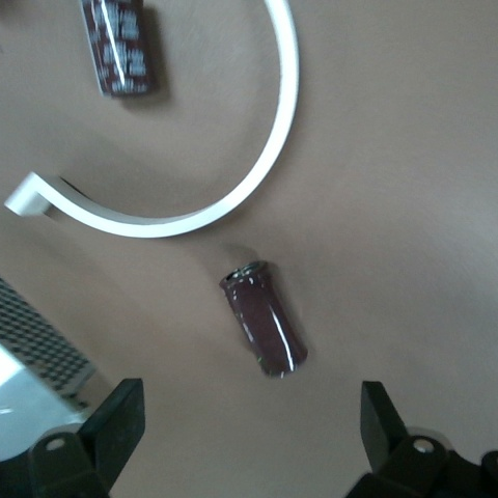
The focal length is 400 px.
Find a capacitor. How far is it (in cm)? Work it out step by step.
Pixel: (264, 319)
Endpoints: (241, 268), (291, 371)
Span in pixels = √((291 - 241)² + (371 - 268)²) = 114 px
True span ≈ 6.8 cm
Distance = focal length × true span / span in pixels = 400 × 6.8 / 114 = 23.9 cm
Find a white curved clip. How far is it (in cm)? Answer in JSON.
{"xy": [245, 187], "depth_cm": 21.2}
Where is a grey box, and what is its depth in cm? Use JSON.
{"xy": [5, 341], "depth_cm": 22.2}
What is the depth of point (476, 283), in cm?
23.4
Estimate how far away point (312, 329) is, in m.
0.25
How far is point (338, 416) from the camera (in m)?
0.26
